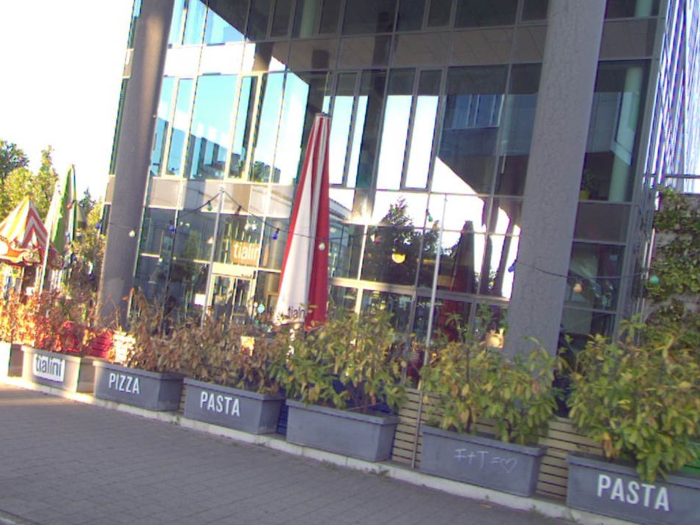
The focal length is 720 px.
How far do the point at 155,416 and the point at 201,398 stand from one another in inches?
26.5

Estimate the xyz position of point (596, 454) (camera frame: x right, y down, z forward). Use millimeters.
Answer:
(2089, 1595, 6394)

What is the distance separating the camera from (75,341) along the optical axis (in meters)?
8.88

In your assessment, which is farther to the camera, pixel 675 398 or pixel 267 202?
pixel 267 202

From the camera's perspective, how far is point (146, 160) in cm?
1269

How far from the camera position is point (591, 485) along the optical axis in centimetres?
601

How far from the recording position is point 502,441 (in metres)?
6.71

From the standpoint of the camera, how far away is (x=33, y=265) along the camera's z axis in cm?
1214

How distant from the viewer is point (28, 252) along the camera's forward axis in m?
11.8

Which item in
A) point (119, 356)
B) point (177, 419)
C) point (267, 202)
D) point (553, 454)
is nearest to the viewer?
point (553, 454)

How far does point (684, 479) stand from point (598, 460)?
601 millimetres

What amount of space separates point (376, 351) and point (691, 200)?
14458mm

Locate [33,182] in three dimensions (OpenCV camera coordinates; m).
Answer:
(-13.86, -3.37, 30.57)

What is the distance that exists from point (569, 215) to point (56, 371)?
6.28m

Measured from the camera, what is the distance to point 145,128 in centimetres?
1271

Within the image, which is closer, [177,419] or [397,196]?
[177,419]

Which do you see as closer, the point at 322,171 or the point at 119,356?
the point at 119,356

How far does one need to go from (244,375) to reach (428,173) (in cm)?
905

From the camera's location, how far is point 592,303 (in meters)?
18.0

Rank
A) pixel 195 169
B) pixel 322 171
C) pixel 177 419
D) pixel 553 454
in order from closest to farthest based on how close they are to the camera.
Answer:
pixel 553 454
pixel 177 419
pixel 322 171
pixel 195 169

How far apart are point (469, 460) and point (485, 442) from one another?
0.23m

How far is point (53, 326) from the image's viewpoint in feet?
28.6

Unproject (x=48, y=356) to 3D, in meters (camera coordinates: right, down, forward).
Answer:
(-3.71, 1.11, 8.52)
